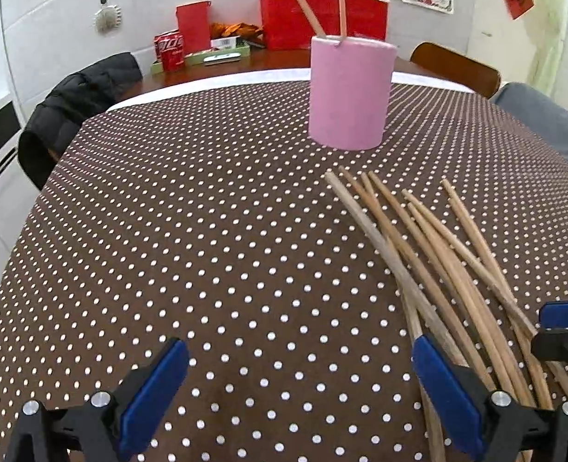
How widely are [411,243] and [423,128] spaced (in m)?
0.230

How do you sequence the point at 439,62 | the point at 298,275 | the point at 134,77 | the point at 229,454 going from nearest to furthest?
the point at 229,454 → the point at 298,275 → the point at 134,77 → the point at 439,62

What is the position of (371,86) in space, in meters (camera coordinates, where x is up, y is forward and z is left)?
(0.149, 0.254, -0.086)

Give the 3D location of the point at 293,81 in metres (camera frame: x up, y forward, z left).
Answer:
(0.272, 0.466, -0.014)

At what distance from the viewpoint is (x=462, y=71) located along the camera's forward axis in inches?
27.96

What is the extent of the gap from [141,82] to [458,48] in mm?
1410

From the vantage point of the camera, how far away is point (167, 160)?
27.6 cm

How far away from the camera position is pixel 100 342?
140 millimetres

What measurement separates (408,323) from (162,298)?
151 millimetres

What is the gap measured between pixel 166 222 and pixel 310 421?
0.569 feet

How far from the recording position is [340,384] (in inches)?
4.94

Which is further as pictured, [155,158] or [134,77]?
[134,77]

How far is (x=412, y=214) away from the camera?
0.216m

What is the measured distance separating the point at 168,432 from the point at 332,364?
93 mm

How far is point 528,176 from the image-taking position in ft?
0.917

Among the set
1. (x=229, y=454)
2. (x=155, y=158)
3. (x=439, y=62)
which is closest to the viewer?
(x=229, y=454)

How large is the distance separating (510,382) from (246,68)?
687 mm

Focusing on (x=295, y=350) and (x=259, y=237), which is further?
(x=259, y=237)

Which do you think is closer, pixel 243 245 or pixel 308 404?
pixel 308 404

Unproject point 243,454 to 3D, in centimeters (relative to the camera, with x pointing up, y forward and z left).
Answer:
(-10.2, 10.1, 2.1)

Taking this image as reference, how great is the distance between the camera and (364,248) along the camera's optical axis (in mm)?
190

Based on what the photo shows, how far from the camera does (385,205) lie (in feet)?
0.731

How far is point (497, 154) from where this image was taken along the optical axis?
31.2cm
